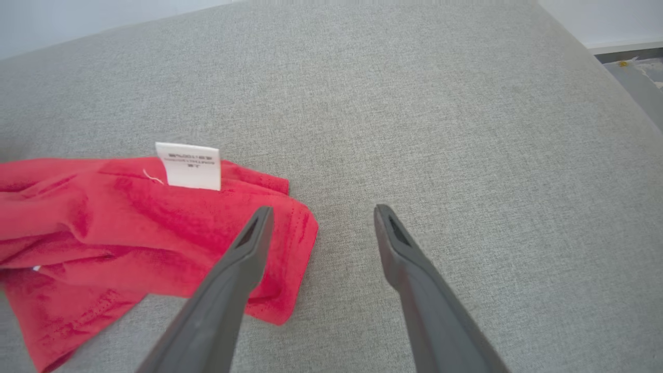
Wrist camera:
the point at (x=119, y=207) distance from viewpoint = 0.128 metres
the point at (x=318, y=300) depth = 0.151 metres
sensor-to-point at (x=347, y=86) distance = 0.210 metres
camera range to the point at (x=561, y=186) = 0.170 metres
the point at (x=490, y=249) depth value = 0.157 metres
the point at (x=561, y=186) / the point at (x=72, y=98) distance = 0.421 metres
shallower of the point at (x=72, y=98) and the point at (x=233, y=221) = the point at (x=233, y=221)
